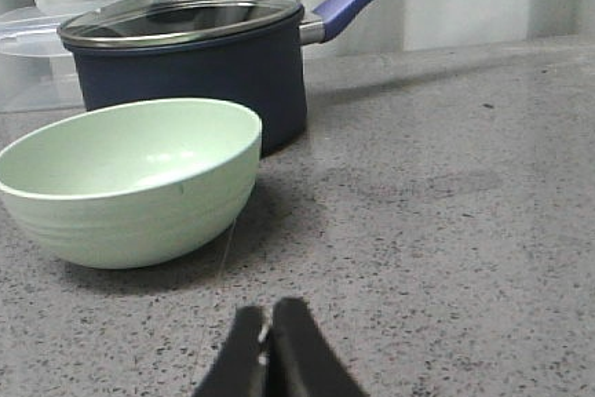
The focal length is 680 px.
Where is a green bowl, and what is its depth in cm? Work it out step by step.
Location: (139, 206)
Edges: (4, 206), (256, 164)
Apparent size = sqrt((256 - 4)**2 + (206 - 164)**2) = 255 px
True size ~ 11.6 cm
Distance = focal length * true size / apparent size = 680 * 11.6 / 255 = 30.9 cm
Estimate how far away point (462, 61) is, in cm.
61.9
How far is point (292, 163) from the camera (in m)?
0.439
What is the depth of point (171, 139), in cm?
40.3
